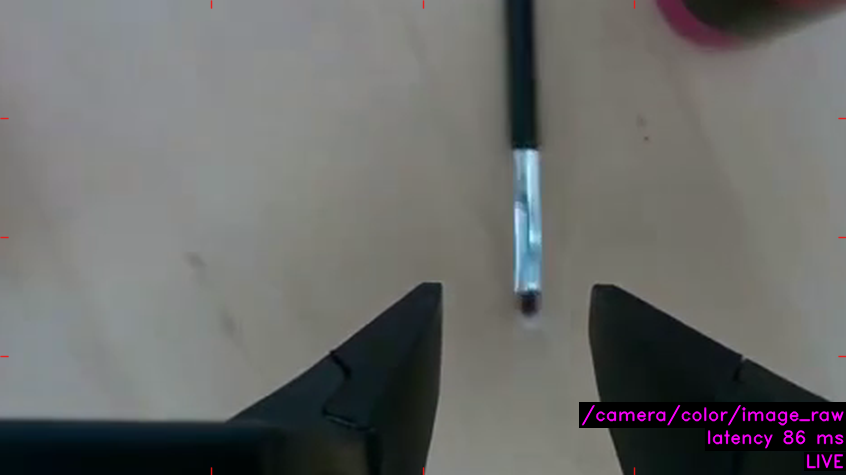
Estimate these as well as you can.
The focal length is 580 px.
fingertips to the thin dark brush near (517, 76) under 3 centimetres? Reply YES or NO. NO.
